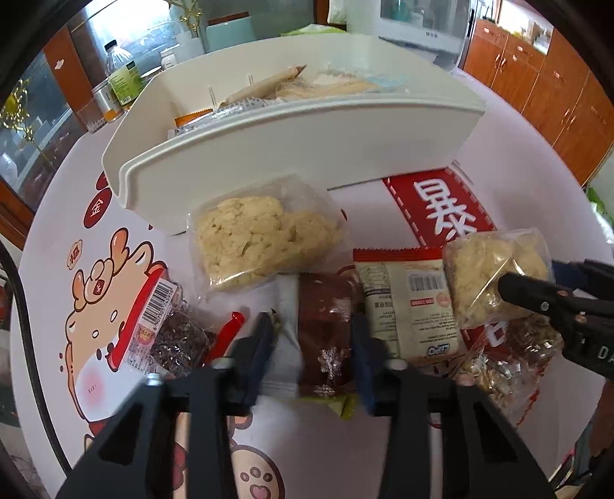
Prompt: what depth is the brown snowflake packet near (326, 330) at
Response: Approximately 11.0 centimeters

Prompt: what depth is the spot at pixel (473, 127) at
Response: Approximately 14.4 centimeters

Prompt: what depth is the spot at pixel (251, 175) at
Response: Approximately 14.5 centimeters

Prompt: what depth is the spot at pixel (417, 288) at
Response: Approximately 13.7 centimeters

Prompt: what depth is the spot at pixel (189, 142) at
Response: Approximately 10.4 centimeters

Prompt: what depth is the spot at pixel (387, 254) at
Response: Approximately 15.6 centimeters

